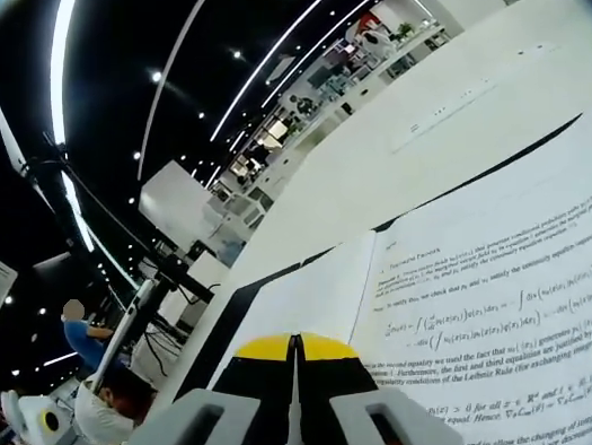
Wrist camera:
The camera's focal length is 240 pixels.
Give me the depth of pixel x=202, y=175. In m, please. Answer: Approximately 5.433m.
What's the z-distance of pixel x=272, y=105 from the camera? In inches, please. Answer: Pixel x=272, y=105 sits about 213.6in away.
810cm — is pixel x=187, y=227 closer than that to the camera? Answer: Yep
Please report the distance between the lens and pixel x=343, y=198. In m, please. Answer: Somewhere near 0.310m.
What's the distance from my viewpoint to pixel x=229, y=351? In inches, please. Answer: About 9.5in.
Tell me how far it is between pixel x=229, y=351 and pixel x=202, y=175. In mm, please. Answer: Around 5788mm.
